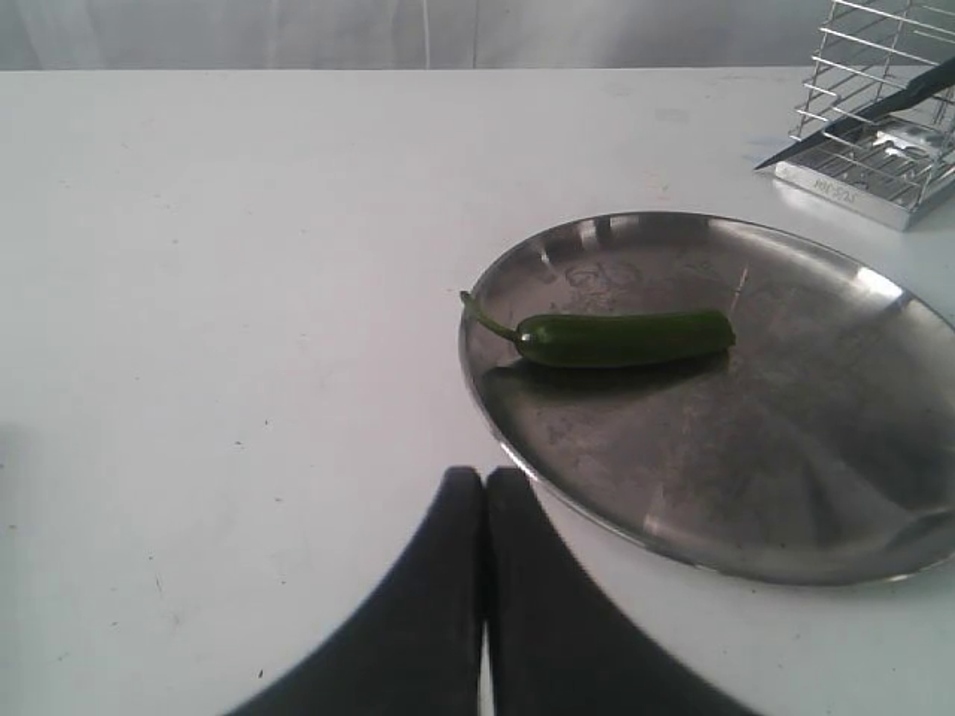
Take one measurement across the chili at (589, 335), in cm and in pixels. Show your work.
True size ≈ 12.6 cm
Edge pixels: (484, 327), (730, 346)
Size in the image = √((730 - 484)² + (346 - 327)²) = 247 px
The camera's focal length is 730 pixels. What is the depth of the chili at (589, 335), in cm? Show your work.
Depth = focal length · true size / size in the image = 730 · 12.6 / 247 = 37.2 cm
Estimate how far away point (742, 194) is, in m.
0.523
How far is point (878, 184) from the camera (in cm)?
52.6
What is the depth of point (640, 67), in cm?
74.8
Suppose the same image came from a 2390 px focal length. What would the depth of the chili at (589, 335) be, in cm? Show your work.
Depth = focal length · true size / size in the image = 2390 · 12.6 / 247 = 121.9 cm
